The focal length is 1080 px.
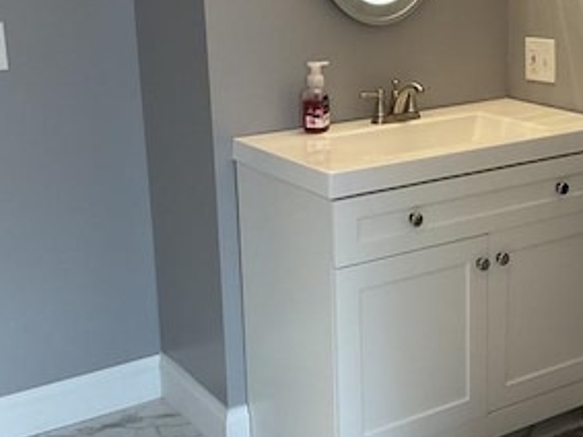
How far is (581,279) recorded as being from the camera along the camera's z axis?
9.01ft

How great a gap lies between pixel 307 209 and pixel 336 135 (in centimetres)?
36

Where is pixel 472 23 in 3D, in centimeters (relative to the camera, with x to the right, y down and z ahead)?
(50, -54, 297)

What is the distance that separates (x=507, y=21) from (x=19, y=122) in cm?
135

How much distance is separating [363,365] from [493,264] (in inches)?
16.0

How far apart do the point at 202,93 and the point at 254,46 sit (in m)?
0.17

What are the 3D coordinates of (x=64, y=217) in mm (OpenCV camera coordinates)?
(-600, -4, 3007)

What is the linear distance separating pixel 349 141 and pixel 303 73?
0.22 meters

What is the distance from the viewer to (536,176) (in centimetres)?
258

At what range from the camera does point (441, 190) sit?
2434 mm

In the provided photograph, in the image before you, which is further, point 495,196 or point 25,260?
point 25,260

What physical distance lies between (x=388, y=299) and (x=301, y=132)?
0.51m

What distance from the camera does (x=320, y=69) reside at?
2712 millimetres

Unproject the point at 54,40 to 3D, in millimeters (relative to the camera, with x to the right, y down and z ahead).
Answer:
(-606, -462, 2887)

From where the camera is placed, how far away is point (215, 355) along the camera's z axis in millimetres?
2884

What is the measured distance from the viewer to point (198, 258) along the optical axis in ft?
9.44

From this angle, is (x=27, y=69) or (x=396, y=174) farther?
(x=27, y=69)

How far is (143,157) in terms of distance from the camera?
3.06 m

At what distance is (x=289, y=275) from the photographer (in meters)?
2.54

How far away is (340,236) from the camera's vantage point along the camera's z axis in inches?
92.2
